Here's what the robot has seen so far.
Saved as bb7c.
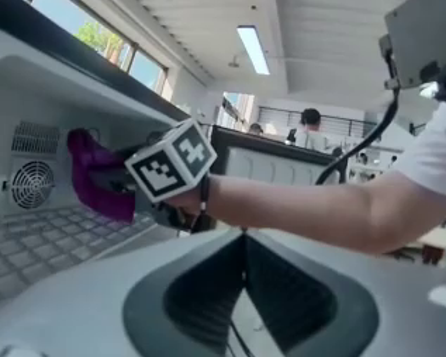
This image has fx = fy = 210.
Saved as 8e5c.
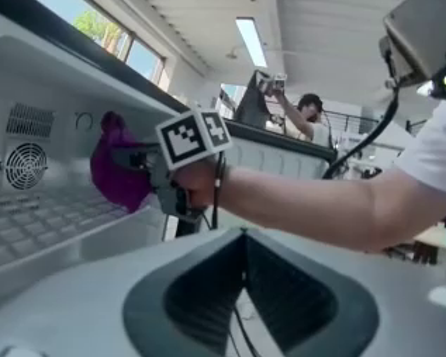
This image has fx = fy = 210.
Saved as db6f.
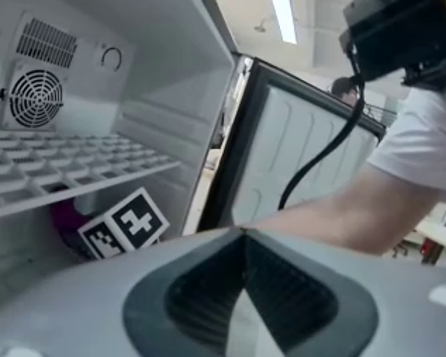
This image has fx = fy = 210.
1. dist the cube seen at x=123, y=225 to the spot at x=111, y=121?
Taking depth into account, the cube seen at x=123, y=225 and the spot at x=111, y=121 are 0.230 m apart.
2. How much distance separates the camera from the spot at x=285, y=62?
Along the camera's viewing axis, the spot at x=285, y=62 is 3.386 m out.
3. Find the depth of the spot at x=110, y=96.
From the viewpoint of this photo, the spot at x=110, y=96 is 0.342 m away.
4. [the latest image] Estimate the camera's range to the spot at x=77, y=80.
From the lens, the spot at x=77, y=80 is about 0.267 m away.
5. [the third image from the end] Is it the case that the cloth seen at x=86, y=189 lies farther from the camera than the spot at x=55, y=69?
yes
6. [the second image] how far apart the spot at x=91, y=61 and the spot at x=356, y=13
The vector from the spot at x=91, y=61 to the spot at x=356, y=13 has a length of 2.484 m.
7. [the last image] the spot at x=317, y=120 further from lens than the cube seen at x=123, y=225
yes
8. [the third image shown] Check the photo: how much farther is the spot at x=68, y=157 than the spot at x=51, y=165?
The range offset of the spot at x=68, y=157 beyond the spot at x=51, y=165 is 0.031 m.
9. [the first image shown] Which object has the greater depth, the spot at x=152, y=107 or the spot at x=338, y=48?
Between the spot at x=152, y=107 and the spot at x=338, y=48, the greater distance from the camera belongs to the spot at x=338, y=48.
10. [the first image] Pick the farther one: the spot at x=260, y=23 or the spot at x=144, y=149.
Comparing the spot at x=260, y=23 with the spot at x=144, y=149, the object at greater depth is the spot at x=260, y=23.
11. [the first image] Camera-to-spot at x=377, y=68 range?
Measured from the camera, the spot at x=377, y=68 is 2.278 m away.
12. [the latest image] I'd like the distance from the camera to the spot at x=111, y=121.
Measured from the camera, the spot at x=111, y=121 is 0.371 m away.
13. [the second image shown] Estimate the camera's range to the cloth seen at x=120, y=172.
The depth at the cloth seen at x=120, y=172 is 0.327 m.
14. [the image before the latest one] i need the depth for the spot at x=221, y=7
Along the camera's viewing axis, the spot at x=221, y=7 is 2.017 m out.
